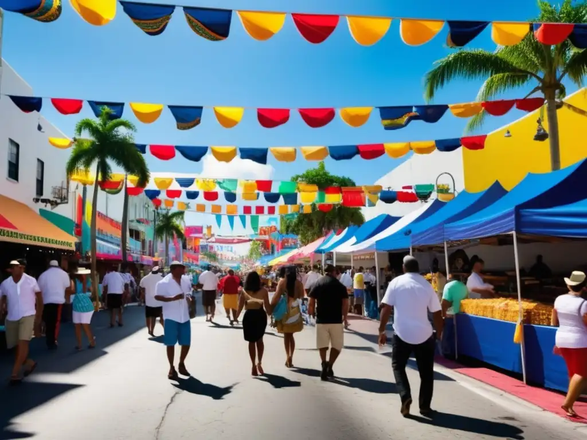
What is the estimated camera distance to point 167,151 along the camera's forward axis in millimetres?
16469

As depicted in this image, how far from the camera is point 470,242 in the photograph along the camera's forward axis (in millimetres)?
14016

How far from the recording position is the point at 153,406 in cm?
610

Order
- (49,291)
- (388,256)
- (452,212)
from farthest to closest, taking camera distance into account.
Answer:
(388,256) → (452,212) → (49,291)

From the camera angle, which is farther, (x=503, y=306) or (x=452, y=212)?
(x=452, y=212)

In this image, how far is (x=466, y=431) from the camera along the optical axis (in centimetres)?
518

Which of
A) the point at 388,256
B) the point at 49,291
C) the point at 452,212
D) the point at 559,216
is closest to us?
the point at 559,216

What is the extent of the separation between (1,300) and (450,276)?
8998 mm

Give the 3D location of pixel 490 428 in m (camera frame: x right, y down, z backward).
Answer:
(1.99, 2.10, -5.33)

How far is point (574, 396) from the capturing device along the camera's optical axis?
5.68 metres

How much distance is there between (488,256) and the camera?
55.6 feet

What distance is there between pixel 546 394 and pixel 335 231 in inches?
1106

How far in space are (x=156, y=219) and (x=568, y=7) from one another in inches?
2026

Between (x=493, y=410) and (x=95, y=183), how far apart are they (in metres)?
23.3

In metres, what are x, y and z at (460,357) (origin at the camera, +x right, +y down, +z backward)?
(3.18, 2.61, -10.04)

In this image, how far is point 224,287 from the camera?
53.6ft

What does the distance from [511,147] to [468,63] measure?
7.32 metres

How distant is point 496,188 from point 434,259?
264 inches

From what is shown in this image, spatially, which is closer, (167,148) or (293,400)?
(293,400)

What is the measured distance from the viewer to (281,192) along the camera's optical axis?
24.2 meters

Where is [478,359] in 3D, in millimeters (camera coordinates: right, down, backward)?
(3202, 2417, -9148)

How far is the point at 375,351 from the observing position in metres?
10.9

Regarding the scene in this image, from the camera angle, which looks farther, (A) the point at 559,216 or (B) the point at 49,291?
(B) the point at 49,291
